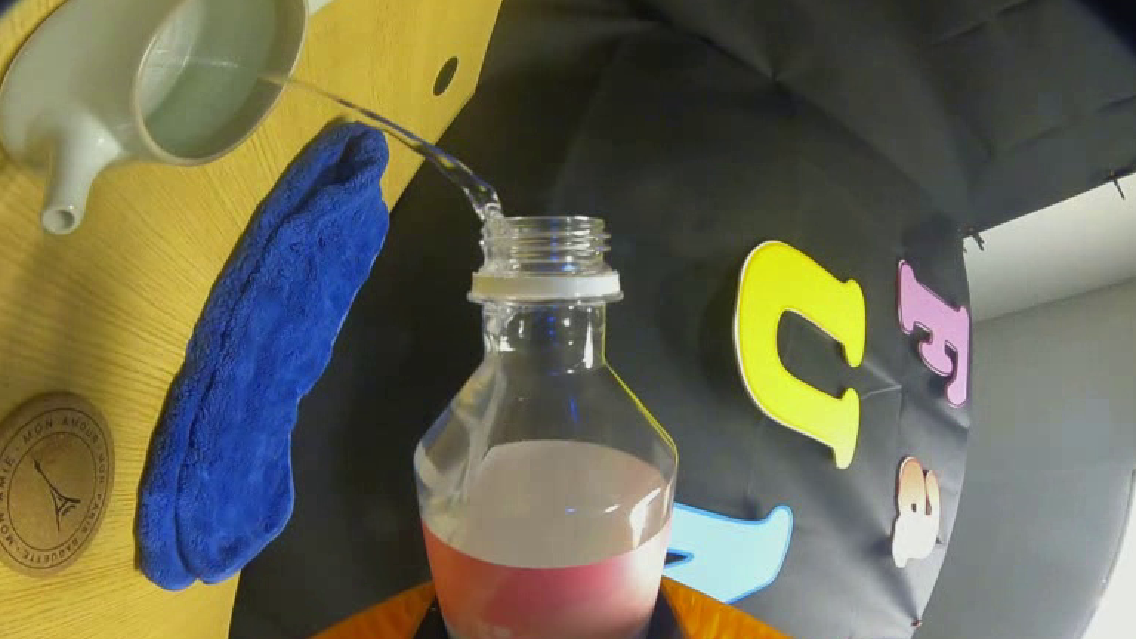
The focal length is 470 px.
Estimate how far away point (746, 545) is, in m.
0.547
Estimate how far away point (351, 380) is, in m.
0.482
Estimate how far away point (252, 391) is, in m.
0.279
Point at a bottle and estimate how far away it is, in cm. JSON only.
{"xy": [545, 462], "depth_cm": 8.5}
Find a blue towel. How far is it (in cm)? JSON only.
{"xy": [216, 479], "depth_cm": 25.2}
